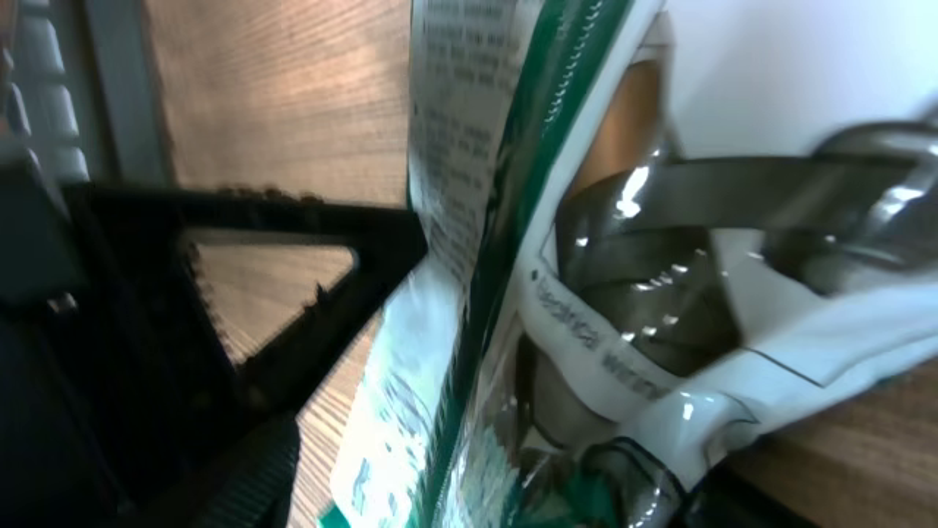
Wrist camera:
how far is the package near (671, 286) away from the gripper tips
No need to be exact. Spell it out. two inches
